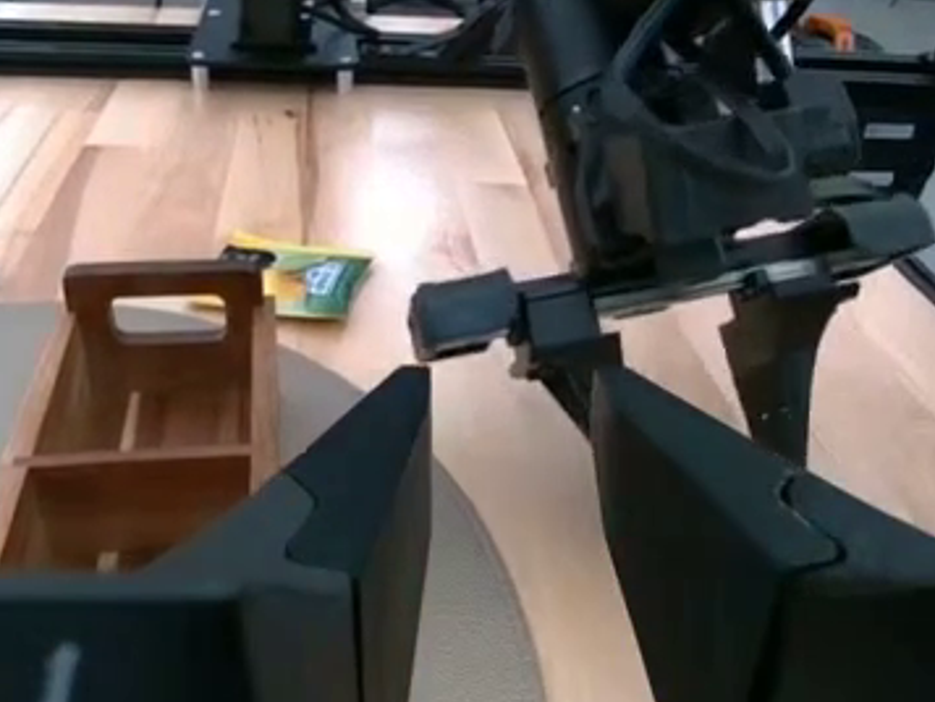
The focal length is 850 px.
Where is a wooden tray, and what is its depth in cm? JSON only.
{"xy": [161, 386], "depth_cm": 32.6}
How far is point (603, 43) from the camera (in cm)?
28.9
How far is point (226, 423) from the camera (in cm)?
32.0
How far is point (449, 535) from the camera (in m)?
0.294
